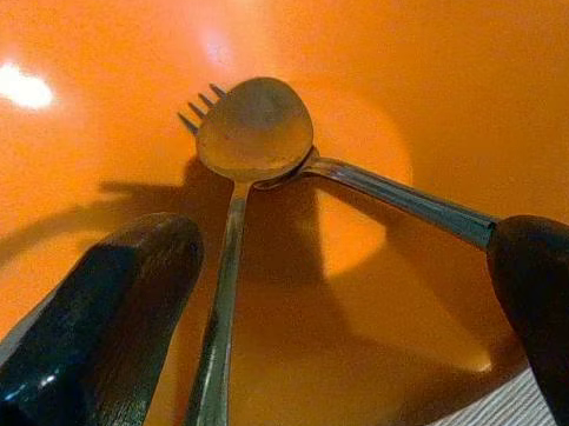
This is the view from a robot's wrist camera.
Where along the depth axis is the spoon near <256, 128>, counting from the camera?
17.2 cm.
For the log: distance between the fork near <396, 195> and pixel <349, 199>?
2.7 cm.
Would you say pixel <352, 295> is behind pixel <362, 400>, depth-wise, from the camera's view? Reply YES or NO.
YES.
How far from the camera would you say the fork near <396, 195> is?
13.6 cm.
